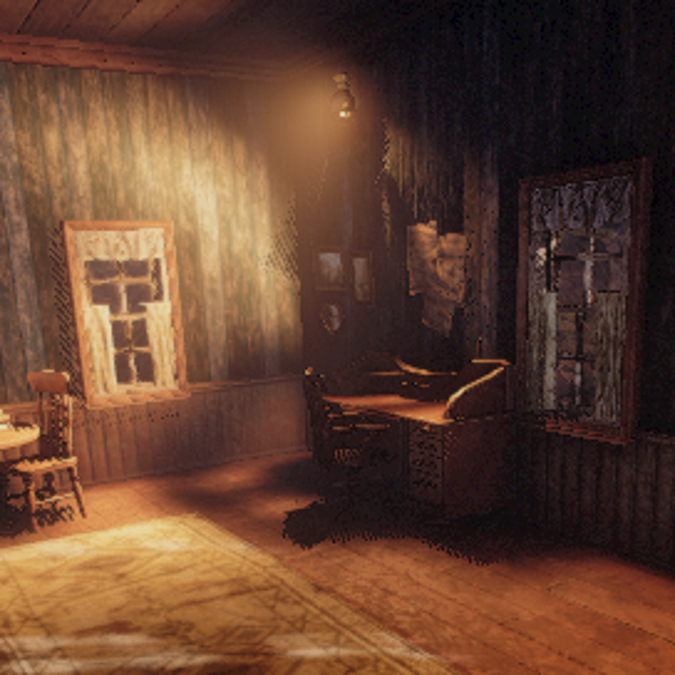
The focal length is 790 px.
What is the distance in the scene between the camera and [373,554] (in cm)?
533

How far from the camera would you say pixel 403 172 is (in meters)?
7.11

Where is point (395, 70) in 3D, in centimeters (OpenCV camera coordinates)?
(48, -211, 713)

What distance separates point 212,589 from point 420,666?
5.19ft

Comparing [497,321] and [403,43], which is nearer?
[497,321]

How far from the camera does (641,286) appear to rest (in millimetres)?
5013

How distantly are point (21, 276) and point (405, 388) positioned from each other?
3603 millimetres

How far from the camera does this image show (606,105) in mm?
5280

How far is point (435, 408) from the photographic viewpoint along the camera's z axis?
617cm

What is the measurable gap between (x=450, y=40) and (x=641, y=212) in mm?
2323

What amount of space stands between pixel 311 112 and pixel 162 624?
18.4 feet

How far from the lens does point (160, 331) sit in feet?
26.1

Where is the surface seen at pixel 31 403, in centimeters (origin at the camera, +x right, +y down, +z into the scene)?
(-285, 66, 737)

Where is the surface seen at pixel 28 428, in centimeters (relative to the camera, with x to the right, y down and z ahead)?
(-249, 76, 634)

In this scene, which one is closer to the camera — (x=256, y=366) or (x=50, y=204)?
(x=50, y=204)

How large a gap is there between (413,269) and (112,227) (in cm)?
284

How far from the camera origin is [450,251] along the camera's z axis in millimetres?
6618

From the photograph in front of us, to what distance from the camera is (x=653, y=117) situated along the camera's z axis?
4990 mm

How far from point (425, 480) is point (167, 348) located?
10.8 ft

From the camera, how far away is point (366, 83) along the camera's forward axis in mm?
7509

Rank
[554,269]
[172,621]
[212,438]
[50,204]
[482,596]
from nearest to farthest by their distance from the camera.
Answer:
[172,621]
[482,596]
[554,269]
[50,204]
[212,438]

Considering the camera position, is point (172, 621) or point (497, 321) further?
point (497, 321)

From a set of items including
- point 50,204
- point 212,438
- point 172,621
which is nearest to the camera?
point 172,621
